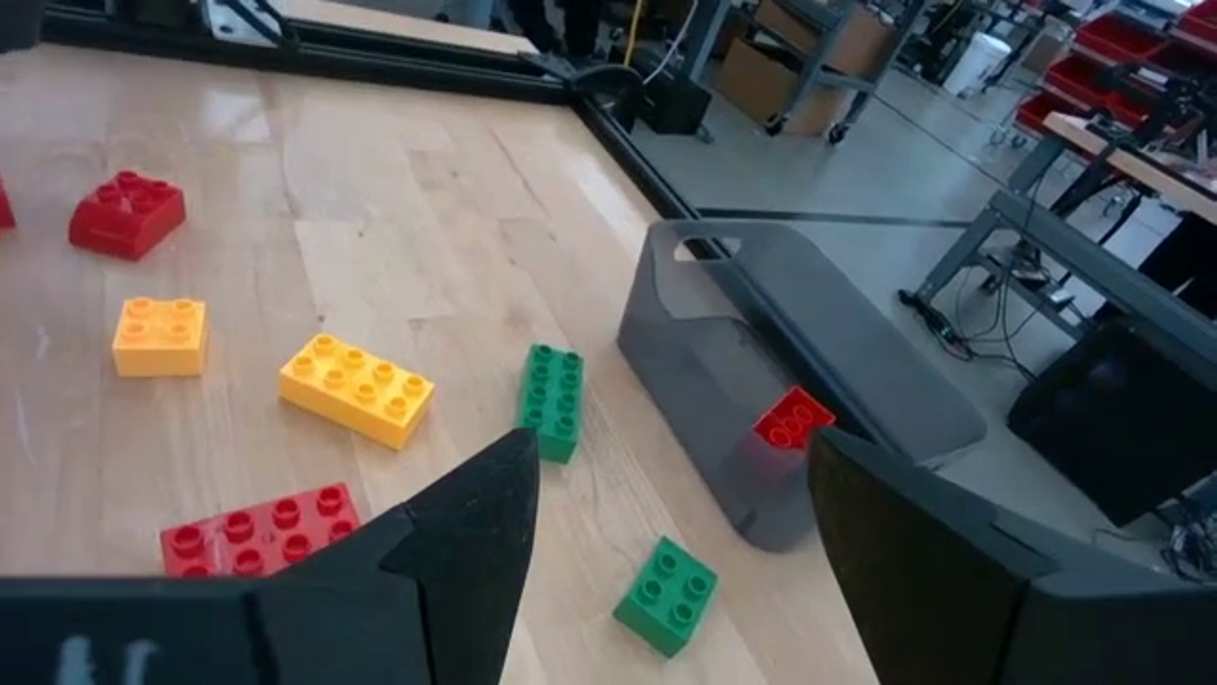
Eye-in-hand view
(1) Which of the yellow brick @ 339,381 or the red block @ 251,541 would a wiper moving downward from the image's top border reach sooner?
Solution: the yellow brick
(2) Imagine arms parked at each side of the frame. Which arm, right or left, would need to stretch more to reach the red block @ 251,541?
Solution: right
